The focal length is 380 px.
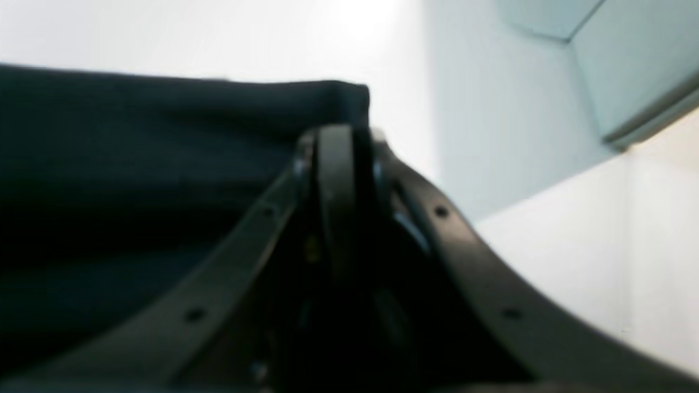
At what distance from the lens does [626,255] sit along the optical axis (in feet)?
0.739

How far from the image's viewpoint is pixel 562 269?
211mm

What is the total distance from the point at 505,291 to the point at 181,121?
17.3 cm

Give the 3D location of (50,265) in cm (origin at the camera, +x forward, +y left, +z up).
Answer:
(15.5, 12.1, -2.8)

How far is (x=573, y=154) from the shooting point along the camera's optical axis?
10.01 inches

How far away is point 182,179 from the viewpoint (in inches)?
6.79

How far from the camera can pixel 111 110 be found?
0.182 m

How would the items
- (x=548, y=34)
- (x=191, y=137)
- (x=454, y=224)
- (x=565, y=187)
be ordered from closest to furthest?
(x=454, y=224) < (x=191, y=137) < (x=565, y=187) < (x=548, y=34)

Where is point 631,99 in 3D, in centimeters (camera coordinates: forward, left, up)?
(24.2, -18.5, 6.4)

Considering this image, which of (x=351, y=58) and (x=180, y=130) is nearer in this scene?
(x=180, y=130)

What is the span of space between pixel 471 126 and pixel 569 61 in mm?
130

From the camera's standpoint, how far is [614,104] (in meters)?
0.256

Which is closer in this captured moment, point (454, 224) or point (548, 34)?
point (454, 224)

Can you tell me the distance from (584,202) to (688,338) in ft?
0.299

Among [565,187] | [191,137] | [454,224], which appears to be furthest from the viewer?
[565,187]

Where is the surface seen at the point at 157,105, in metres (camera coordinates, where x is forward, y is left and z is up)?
(0.186, 0.094, 0.045)

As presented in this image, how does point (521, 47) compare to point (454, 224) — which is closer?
point (454, 224)

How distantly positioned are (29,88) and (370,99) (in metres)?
0.174

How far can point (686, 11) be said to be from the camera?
20.7 centimetres

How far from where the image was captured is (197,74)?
0.716 feet

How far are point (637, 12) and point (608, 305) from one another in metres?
0.192

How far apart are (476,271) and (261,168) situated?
13.7 centimetres

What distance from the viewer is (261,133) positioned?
0.192m
